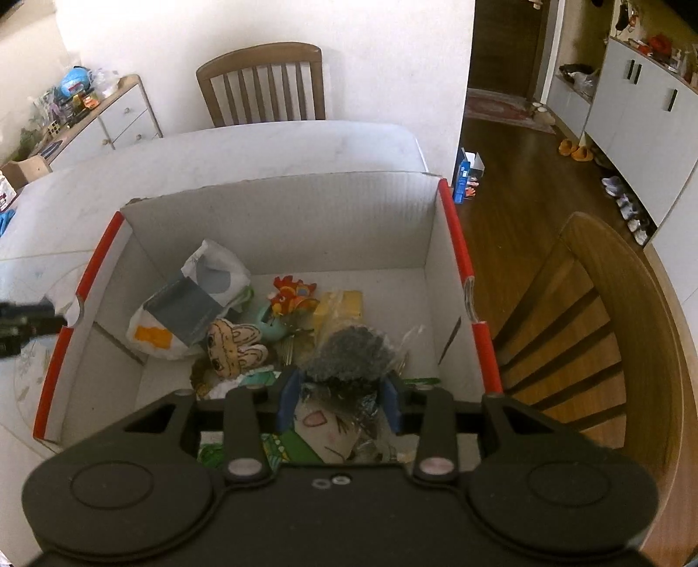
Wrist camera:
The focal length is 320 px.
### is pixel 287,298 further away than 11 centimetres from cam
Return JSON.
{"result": true}

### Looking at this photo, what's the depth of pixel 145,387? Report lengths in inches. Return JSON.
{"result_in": 10.0}

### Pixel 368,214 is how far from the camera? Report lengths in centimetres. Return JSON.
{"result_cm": 25.4}

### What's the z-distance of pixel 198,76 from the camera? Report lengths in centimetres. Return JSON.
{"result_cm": 86.0}

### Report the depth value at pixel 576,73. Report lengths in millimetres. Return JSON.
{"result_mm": 1505}

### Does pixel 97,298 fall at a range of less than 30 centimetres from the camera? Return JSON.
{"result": true}

